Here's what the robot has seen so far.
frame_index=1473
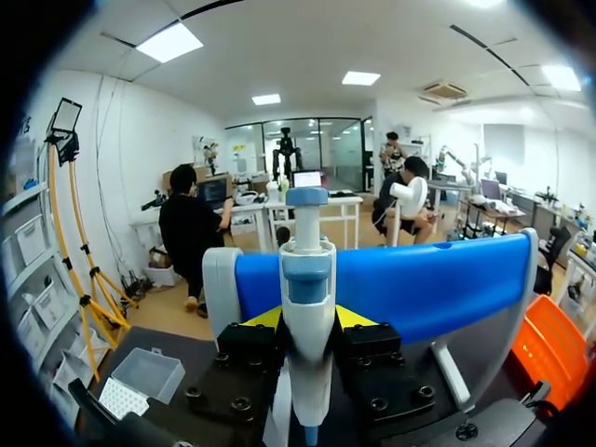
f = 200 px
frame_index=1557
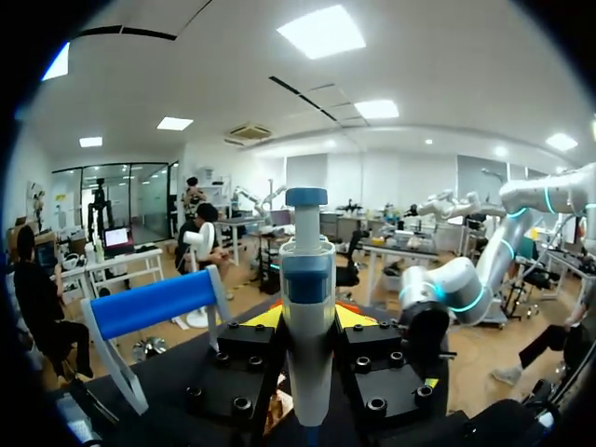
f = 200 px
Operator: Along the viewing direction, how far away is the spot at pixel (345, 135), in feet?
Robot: Approximately 12.3 ft.
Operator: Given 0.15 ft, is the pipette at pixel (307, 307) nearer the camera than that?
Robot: no
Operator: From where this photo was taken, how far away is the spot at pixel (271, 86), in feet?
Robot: Looks like 6.5 ft.
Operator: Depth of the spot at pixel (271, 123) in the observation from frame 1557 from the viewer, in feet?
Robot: Around 11.0 ft.
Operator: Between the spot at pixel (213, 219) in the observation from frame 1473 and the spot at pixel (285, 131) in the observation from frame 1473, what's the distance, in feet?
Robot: Around 6.9 ft.
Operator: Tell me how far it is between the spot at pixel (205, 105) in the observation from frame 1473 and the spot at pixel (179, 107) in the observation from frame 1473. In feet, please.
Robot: Roughly 2.9 ft in a straight line.
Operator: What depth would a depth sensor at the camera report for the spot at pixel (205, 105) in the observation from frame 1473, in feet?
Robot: Close to 10.6 ft.
